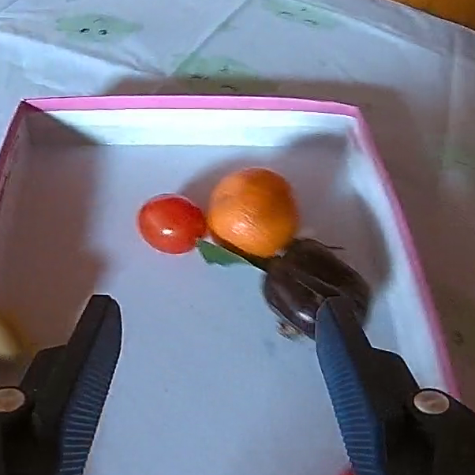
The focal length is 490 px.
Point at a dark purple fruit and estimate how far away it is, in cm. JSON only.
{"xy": [312, 287], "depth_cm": 17.7}
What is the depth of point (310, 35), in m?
0.36
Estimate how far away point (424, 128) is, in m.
0.30
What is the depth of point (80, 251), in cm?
21.5
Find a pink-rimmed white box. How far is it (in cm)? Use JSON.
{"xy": [402, 227], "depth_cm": 20.7}
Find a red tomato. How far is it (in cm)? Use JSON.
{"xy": [170, 223], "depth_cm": 20.5}
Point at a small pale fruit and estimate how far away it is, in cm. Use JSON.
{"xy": [0, 336], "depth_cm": 16.1}
